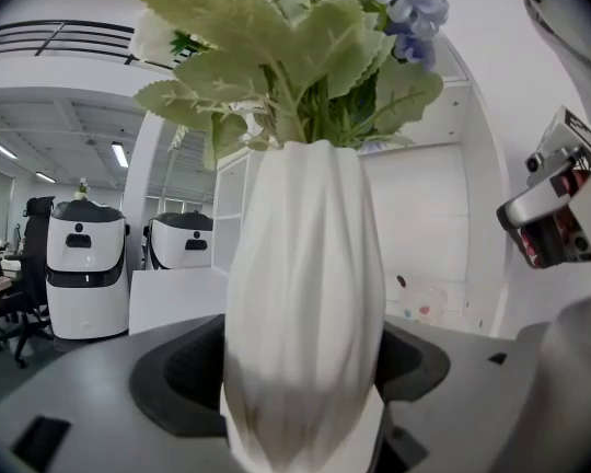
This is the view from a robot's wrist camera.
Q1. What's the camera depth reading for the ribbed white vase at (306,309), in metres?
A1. 0.053

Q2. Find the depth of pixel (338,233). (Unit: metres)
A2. 0.055

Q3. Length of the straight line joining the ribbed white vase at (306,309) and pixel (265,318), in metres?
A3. 0.015

